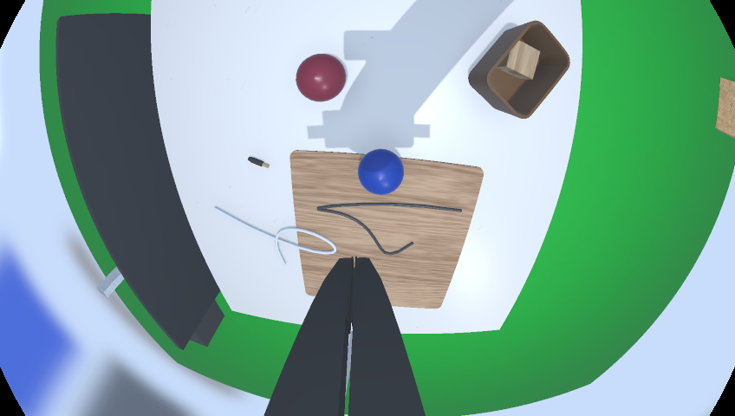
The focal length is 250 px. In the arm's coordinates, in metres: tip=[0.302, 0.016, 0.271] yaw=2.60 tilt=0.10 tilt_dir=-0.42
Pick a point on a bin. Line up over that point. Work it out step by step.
Bin: pixel (516, 87)
Going straight down, the gripper lands at: (377, 156)
Offset right in the image ≈ 0.183 m
Offset up in the image ≈ 0.092 m
Image right, in the arm's axes = (cos(yaw), sin(yaw)) = (cos(2.60), sin(2.60)) = (-0.857, 0.516)
Image up, in the arm's axes = (-sin(yaw), cos(yaw)) = (-0.516, -0.857)
Move = offset right × image right + offset up × image up = 0.183 × (-0.857, 0.516) + 0.092 × (-0.516, -0.857) = (-0.204, 0.016) m
Goal = tip + move = (0.302, 0.016) + (-0.204, 0.016) = (0.098, 0.032) m
Distance to move = √((-0.204)² + 0.016²) = 0.205 m
Lined up already (within 0.02 m)? 0.205 ≥ 0.02, so no
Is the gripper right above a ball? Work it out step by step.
Ball: pixel (380, 172)
Going straight down, the gripper lands at: (377, 156)
Offset right in the image ≈ 0.004 m
Offset up in the image ≈ -0.015 m
Image right, in the arm's axes = (cos(yaw), sin(yaw)) = (cos(2.60), sin(2.60)) = (-0.857, 0.516)
Image up, in the arm's axes = (-sin(yaw), cos(yaw)) = (-0.516, -0.857)
Move = offset right × image right + offset up × image up = 0.004 × (-0.857, 0.516) + (-0.015) × (-0.516, -0.857) = (0.004, 0.015) m
Goal = tip + move = (0.302, 0.016) + (0.004, 0.015) = (0.306, 0.031) m
Distance to move = √(0.004² + 0.015²) = 0.016 m
Lined up (within 0.02 m)? 0.016 < 0.02, so yes
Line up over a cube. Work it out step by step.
Cube: pixel (521, 61)
Going straight down, the gripper lands at: (377, 156)
Offset right in the image ≈ 0.168 m
Offset up in the image ≈ 0.124 m
Image right, in the arm's axes = (cos(yaw), sin(yaw)) = (cos(2.60), sin(2.60)) = (-0.857, 0.516)
Image up, in the arm's axes = (-sin(yaw), cos(yaw)) = (-0.516, -0.857)
Move = offset right × image right + offset up × image up = 0.168 × (-0.857, 0.516) + 0.124 × (-0.516, -0.857) = (-0.208, -0.020) m
Goal = tip + move = (0.302, 0.016) + (-0.208, -0.020) = (0.094, -0.004) m
Distance to move = √((-0.208)² + (-0.020)²) = 0.209 m
Lined up already (within 0.02 m)? 0.209 ≥ 0.02, so no
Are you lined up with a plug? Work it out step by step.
Plug: pixel (257, 162)
Going straight down, the gripper lands at: (377, 156)
Offset right in the image ≈ -0.182 m
Offset up in the image ≈ -0.016 m
Image right, in the arm's axes = (cos(yaw), sin(yaw)) = (cos(2.60), sin(2.60)) = (-0.857, 0.516)
Image up, in the arm's axes = (-sin(yaw), cos(yaw)) = (-0.516, -0.857)
Move = offset right × image right + offset up × image up = -0.182 × (-0.857, 0.516) + (-0.016) × (-0.516, -0.857) = (0.164, -0.080) m
Goal = tip + move = (0.302, 0.016) + (0.164, -0.080) = (0.466, -0.064) m
Distance to move = √(0.164² + (-0.080)²) = 0.182 m
Lined up (within 0.02 m)? 0.182 ≥ 0.02, so no
